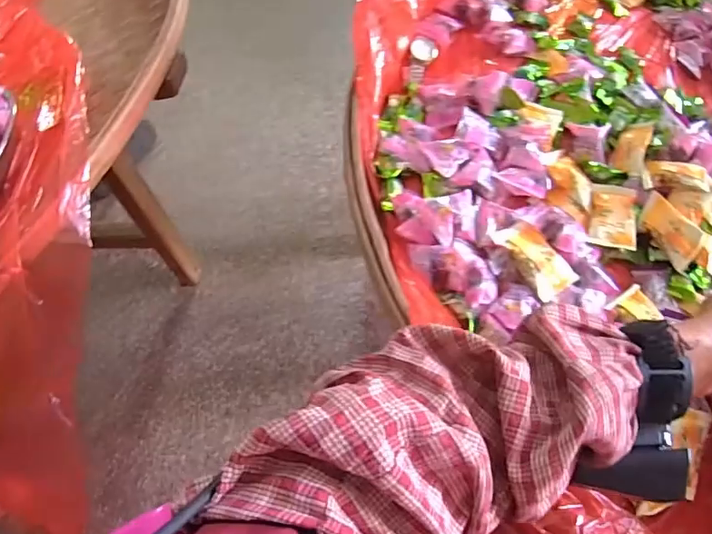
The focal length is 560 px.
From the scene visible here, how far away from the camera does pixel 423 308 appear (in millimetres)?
400

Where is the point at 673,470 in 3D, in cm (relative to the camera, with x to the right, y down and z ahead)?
(17.9, 10.7, 25.9)

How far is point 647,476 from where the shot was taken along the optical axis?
0.260 m

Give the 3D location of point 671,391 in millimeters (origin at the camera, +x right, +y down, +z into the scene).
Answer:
(166, 60, 252)

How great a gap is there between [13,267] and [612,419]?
517 millimetres

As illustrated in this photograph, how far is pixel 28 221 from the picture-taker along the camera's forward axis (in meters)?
0.483

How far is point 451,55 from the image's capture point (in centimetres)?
55.5

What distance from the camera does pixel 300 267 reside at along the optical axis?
1.169m

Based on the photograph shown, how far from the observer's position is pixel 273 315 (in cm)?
111.9

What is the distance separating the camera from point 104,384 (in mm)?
1066

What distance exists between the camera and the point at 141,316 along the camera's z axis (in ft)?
3.762

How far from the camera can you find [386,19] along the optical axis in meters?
0.505

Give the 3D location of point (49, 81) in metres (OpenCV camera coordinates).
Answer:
(-0.417, -0.268, 0.661)
